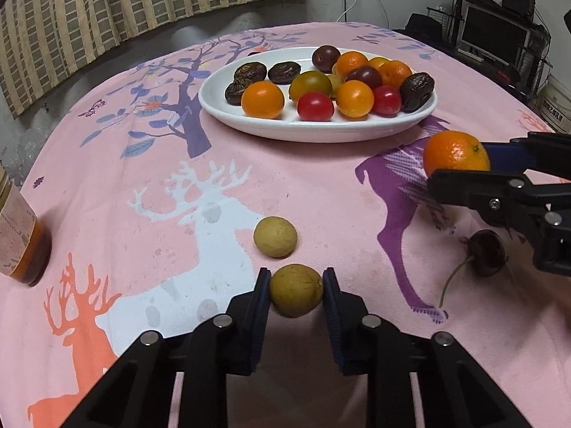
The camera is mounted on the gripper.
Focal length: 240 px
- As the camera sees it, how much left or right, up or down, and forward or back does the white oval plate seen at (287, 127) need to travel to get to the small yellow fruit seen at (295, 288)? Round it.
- Right 1 centimeter, down 9 centimeters, back 5 centimeters
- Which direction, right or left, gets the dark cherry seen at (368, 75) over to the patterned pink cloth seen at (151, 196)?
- Left
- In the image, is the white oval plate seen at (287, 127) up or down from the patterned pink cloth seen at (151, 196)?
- Up
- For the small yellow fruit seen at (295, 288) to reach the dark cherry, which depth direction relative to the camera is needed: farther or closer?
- Farther
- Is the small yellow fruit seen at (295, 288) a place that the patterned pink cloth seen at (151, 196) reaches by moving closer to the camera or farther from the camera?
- Closer
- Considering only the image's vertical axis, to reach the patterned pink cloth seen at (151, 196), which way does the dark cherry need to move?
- Down
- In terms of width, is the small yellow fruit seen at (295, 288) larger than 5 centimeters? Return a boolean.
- False
